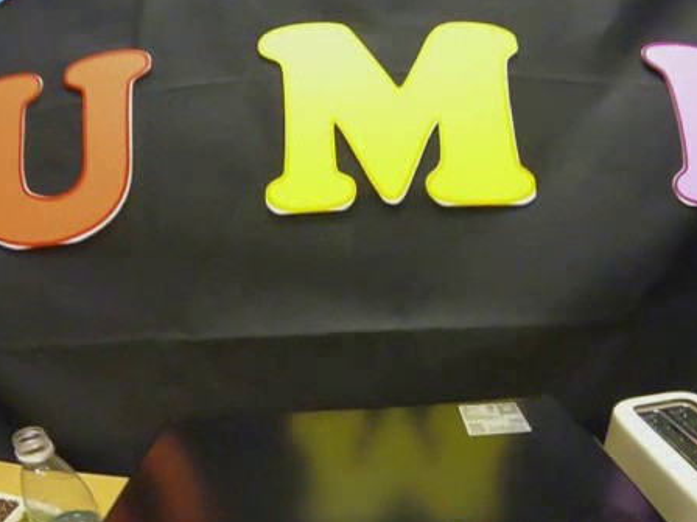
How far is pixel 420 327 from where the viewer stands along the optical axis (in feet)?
1.952

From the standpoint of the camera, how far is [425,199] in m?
0.594

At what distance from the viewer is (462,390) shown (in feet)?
1.951

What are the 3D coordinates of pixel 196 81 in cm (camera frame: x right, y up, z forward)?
(-18.8, 26.6, 57.9)

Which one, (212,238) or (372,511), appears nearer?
(372,511)

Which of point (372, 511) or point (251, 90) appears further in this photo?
point (251, 90)

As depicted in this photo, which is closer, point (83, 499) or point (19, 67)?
point (83, 499)

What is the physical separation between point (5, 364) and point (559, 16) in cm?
95.2

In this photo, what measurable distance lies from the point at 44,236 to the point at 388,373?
0.501m

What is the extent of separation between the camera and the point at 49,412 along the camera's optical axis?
598 mm

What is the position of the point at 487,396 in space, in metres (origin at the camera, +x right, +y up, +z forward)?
(0.179, -0.193, 0.593)

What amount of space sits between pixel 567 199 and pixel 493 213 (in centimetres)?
9.8

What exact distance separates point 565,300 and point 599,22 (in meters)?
0.441

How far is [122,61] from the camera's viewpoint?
567 mm

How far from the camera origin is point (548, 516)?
21.4 cm

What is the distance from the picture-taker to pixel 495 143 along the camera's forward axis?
586 mm

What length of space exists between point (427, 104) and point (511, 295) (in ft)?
0.939

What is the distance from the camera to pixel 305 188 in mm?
593

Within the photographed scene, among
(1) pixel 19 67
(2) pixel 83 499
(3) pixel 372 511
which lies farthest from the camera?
(1) pixel 19 67

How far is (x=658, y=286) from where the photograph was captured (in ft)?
1.884

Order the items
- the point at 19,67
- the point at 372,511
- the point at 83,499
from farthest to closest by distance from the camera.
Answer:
the point at 19,67 → the point at 83,499 → the point at 372,511

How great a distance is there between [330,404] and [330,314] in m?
0.132

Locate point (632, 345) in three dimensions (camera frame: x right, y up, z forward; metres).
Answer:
(0.383, -0.116, 0.582)
